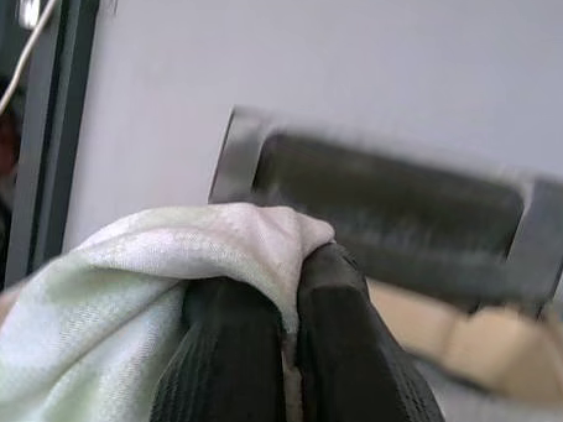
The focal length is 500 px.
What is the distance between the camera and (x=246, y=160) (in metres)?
0.650

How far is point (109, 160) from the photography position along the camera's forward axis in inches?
35.16

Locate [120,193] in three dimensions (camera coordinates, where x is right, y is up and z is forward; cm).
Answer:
(-29.5, 3.2, 89.4)

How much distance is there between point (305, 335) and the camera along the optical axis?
0.225 feet

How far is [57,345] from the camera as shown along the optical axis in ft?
0.269

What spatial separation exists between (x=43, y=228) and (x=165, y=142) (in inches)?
11.15

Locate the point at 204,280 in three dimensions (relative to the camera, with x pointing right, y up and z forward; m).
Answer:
(-0.012, -0.011, 0.078)

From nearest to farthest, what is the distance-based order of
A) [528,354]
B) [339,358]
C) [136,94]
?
[339,358] < [528,354] < [136,94]

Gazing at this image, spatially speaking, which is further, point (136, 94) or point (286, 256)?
point (136, 94)

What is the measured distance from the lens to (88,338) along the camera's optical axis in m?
0.081

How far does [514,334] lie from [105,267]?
0.565 meters

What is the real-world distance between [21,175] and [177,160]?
0.292 m

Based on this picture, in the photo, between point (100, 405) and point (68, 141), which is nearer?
point (100, 405)

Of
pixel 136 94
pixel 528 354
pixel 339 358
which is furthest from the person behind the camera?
pixel 136 94

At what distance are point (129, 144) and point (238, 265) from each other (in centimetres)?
85.9

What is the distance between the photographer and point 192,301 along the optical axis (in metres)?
0.077

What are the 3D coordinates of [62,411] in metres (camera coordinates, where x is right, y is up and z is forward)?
(-0.038, -0.035, 0.082)

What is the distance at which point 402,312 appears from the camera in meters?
0.609

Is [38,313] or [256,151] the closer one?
[38,313]

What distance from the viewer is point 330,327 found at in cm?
6.7

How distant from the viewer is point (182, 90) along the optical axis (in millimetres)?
852

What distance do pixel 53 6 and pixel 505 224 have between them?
2.552ft

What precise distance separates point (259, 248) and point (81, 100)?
909 mm
